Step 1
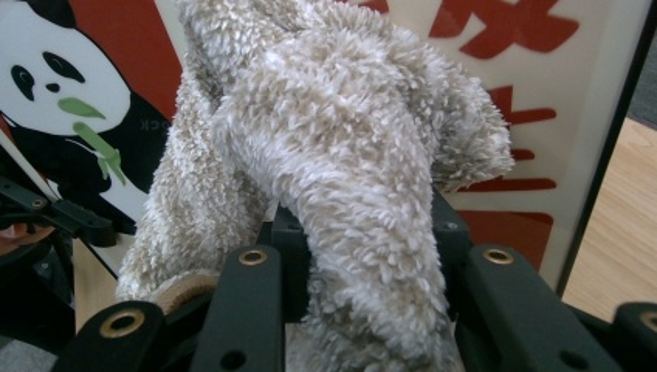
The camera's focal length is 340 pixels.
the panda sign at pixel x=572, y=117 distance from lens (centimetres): 10.5
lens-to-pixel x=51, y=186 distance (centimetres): 21.6
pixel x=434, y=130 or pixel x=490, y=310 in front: pixel x=490, y=310
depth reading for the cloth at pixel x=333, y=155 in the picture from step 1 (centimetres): 7.7
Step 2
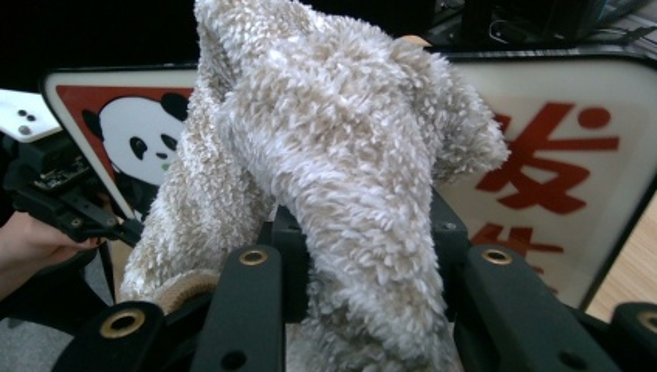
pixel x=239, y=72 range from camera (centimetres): 8.7
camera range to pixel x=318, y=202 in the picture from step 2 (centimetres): 7.4
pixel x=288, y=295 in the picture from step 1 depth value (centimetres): 7.8
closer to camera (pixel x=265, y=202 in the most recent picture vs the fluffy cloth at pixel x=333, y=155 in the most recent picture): fluffy cloth at pixel x=333, y=155 in the most recent picture
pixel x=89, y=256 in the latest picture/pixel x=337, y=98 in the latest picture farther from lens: pixel x=89, y=256 in the latest picture
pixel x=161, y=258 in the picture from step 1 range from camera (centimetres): 9.9
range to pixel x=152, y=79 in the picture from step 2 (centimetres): 17.1
